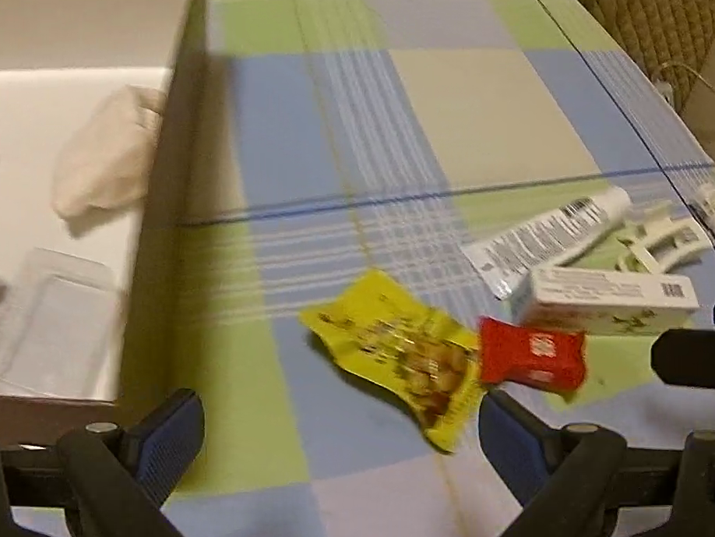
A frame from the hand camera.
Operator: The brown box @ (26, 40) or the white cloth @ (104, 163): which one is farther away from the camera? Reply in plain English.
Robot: Of the brown box @ (26, 40) and the white cloth @ (104, 163), the camera is farther from the brown box.
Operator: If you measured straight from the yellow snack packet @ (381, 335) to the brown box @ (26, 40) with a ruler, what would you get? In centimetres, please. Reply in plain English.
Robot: The distance from the yellow snack packet @ (381, 335) to the brown box @ (26, 40) is 35.5 cm.
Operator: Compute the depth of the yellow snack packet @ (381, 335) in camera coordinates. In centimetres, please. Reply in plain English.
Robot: From the lens, the yellow snack packet @ (381, 335) is about 31.3 cm away.
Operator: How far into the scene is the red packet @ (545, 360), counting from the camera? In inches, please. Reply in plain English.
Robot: Seen from the camera, the red packet @ (545, 360) lies at a depth of 11.8 in.
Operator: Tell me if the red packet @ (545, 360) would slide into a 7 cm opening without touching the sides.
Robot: yes
